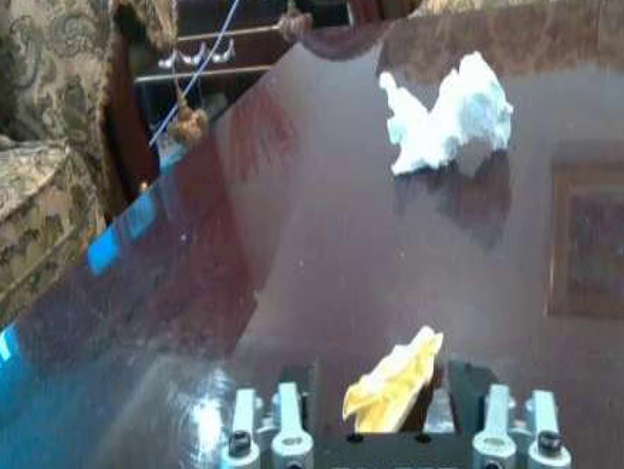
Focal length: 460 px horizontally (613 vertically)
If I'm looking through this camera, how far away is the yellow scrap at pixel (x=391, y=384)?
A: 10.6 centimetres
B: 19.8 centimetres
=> B
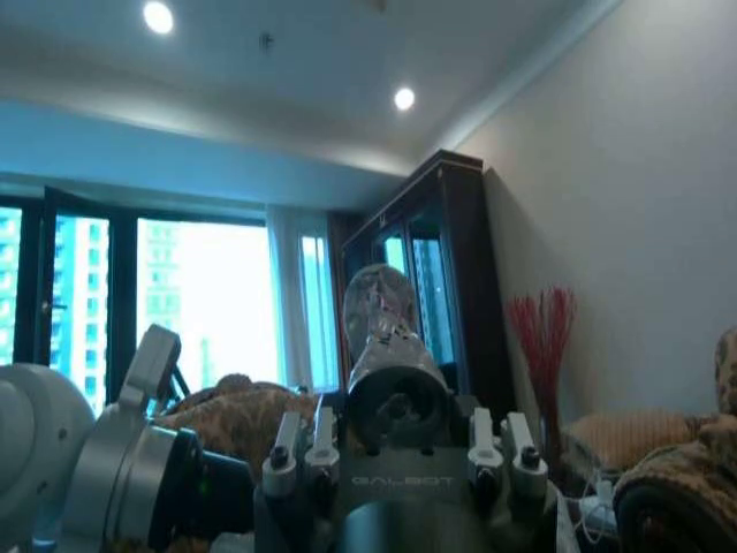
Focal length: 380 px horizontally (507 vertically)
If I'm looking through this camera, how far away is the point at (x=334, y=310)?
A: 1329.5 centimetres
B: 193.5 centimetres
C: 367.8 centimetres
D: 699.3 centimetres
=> C
